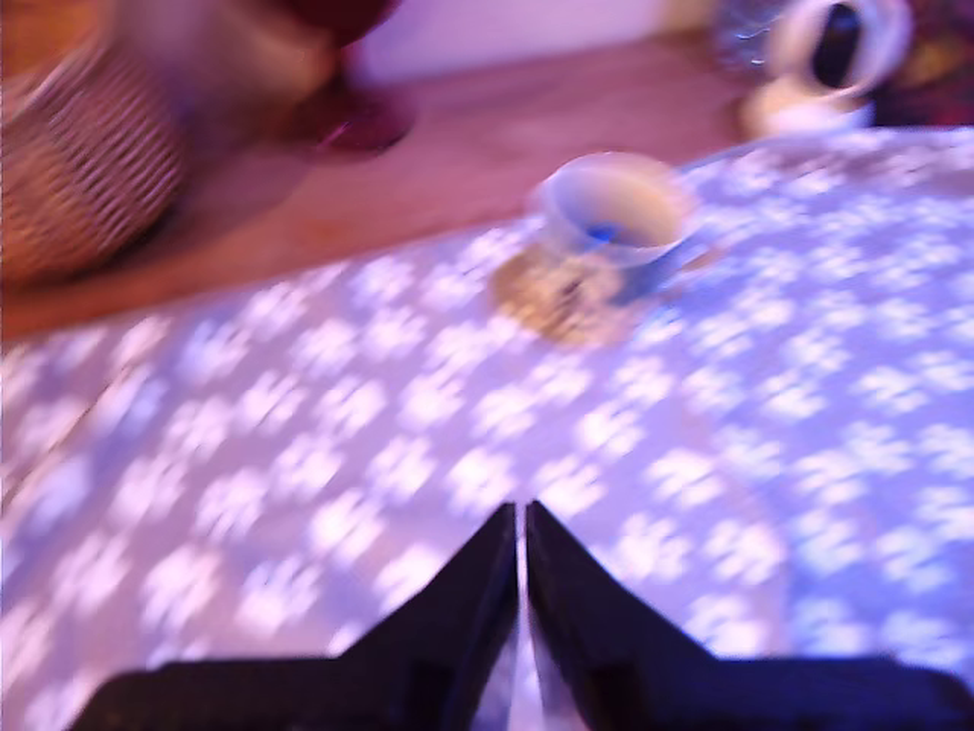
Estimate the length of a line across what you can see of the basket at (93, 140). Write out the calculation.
Real span ≈ 12.8 cm
Opposite edges: (92, 265), (94, 38)
Span in the image = √((94 - 92)² + (265 - 38)²) = 227 px
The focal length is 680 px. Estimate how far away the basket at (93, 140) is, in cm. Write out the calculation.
Distance = focal length × real span / span in the image = 680 × 12.8 / 227 = 38.3 cm
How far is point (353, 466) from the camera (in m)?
0.349
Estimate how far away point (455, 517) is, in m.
0.334
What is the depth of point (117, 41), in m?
0.386
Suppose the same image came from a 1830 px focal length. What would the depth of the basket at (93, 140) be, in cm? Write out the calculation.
Distance = focal length × real span / span in the image = 1830 × 12.8 / 227 = 103.2 cm
